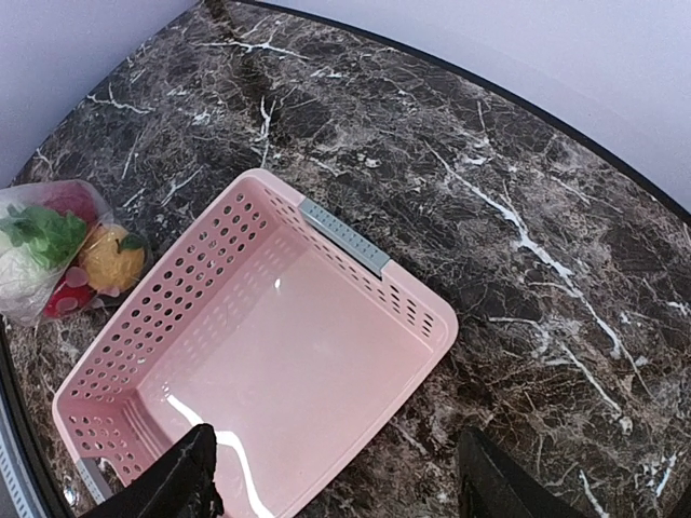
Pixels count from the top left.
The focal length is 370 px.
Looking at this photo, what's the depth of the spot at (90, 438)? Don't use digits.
twenty-five centimetres
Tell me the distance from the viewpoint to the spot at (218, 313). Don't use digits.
thirty-four centimetres
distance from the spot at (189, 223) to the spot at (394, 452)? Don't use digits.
thirty-two centimetres
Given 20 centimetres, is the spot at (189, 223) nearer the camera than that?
no
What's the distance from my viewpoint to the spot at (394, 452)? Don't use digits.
twenty-six centimetres
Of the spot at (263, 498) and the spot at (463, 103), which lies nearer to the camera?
the spot at (263, 498)
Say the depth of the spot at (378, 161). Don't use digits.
thirty-seven centimetres
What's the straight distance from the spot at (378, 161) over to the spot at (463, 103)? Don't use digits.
thirteen centimetres
